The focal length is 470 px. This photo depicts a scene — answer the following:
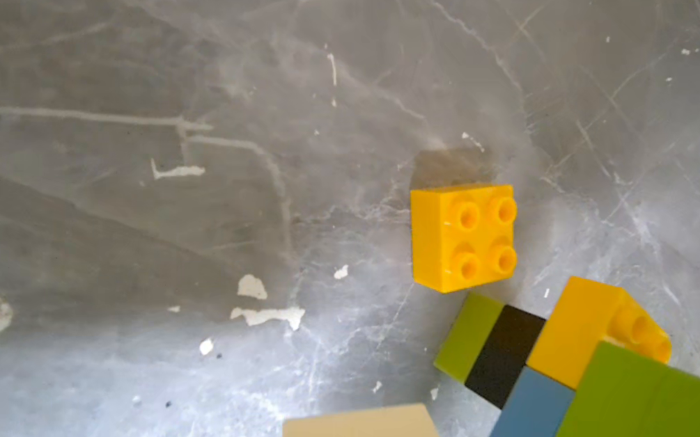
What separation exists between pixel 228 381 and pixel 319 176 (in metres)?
0.067

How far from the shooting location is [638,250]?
228mm

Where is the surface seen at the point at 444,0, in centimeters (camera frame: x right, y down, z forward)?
(3.3, -7.0, 16.6)

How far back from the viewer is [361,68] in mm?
155

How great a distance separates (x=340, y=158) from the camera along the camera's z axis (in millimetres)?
154

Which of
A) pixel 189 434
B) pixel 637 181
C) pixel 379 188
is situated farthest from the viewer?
pixel 637 181

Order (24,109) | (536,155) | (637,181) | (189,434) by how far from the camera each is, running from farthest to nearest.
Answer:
(637,181) → (536,155) → (189,434) → (24,109)

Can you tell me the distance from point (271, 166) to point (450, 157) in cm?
6.8

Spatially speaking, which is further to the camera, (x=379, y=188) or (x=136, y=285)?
(x=379, y=188)

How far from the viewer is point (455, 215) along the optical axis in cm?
14.8

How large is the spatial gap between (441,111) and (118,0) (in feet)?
0.342

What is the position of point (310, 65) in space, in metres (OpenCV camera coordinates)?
(-0.012, -0.044, 0.147)

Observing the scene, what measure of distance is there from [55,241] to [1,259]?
1.2 centimetres

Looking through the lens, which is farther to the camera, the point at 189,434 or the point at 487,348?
the point at 487,348

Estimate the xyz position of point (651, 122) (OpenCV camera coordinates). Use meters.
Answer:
(0.144, -0.042, 0.222)

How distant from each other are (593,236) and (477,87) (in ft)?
0.299

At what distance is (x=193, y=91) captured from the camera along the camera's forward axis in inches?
5.24

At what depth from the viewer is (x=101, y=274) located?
12.6 cm

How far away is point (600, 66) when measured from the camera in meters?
0.204

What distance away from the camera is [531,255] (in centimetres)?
19.6

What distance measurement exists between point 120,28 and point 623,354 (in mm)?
158

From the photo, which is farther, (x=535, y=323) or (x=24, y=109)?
(x=535, y=323)

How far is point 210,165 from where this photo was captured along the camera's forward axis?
0.448 ft
